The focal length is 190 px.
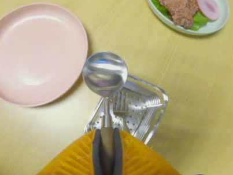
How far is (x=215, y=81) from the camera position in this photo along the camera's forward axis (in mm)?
332

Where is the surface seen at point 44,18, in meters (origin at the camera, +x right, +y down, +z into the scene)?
(-0.142, -0.149, 0.327)

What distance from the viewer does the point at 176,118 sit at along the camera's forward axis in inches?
12.54

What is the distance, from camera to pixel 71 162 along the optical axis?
102 millimetres

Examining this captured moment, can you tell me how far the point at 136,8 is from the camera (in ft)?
1.152

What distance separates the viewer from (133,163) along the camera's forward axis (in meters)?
0.103

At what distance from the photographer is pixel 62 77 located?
0.310 metres

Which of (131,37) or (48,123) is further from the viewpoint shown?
(131,37)

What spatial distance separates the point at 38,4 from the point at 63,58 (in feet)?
0.436

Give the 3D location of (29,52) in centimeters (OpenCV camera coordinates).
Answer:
(-16.0, -6.9, 31.9)

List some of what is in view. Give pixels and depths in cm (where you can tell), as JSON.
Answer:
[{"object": "pink plate", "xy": [34, 53], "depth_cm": 31.9}, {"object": "fork", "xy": [119, 105], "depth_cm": 30.7}, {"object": "spoon", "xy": [105, 74]}, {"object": "wire cutlery holder", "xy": [141, 110]}]

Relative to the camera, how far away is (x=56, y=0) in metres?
0.346

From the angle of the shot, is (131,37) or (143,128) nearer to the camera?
(143,128)

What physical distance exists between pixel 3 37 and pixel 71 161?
326 mm

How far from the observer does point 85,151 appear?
117mm

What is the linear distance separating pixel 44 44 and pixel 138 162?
297mm

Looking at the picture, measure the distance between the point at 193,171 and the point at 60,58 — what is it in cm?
34.1
